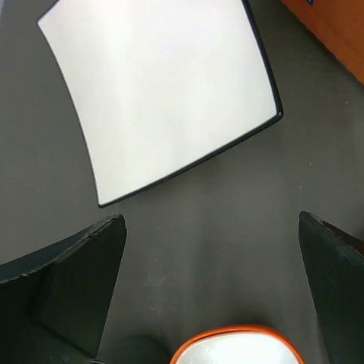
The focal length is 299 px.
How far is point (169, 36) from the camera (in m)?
0.23
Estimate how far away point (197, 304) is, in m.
0.30
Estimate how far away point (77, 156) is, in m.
0.38
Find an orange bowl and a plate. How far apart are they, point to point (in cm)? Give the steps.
Orange bowl: at (235, 349), depth ≈ 22.6 cm
Plate: at (163, 90), depth ≈ 24.5 cm
Gap in the image plane ≈ 21.2 cm
Depth gap = 24.5 - 22.6 = 1.9 cm
Distance = √(gap in the image plane² + depth gap²) = √(21.2² + 1.9²) = 21.3 cm
